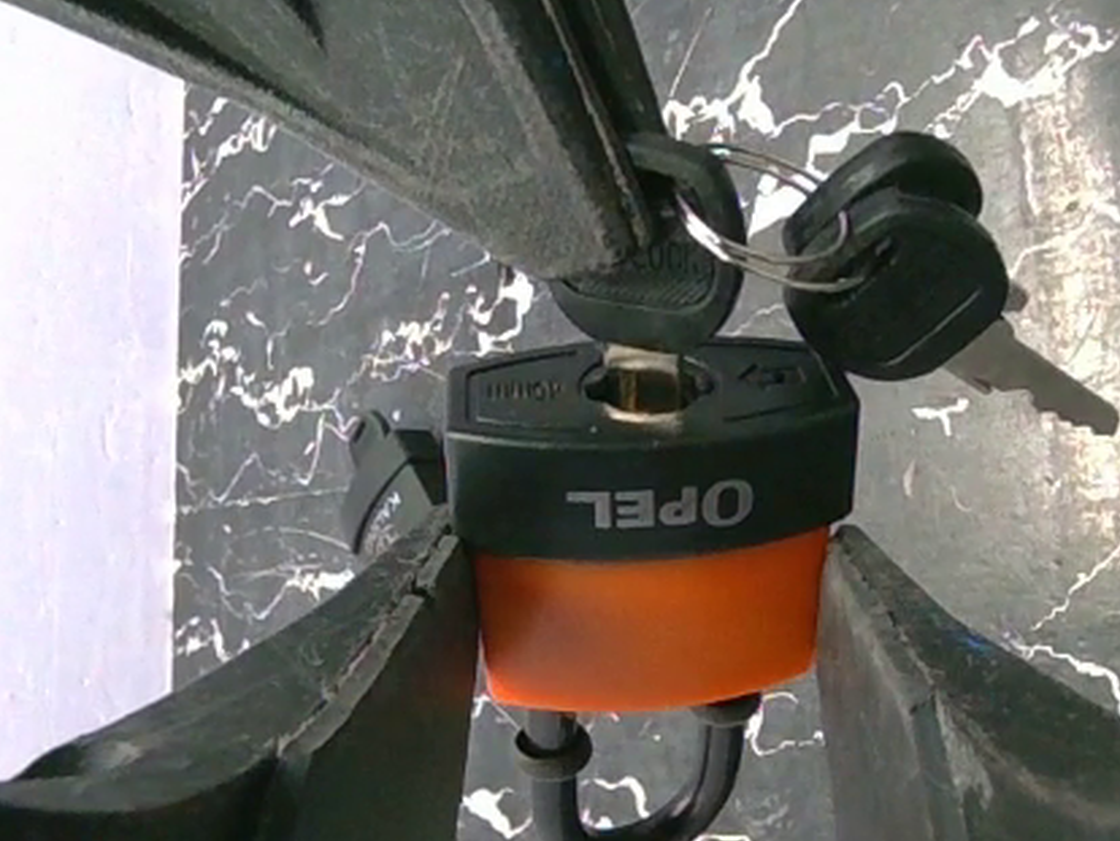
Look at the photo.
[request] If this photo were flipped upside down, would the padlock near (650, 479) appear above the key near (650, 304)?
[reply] Yes.
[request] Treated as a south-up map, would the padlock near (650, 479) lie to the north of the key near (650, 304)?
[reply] Yes.
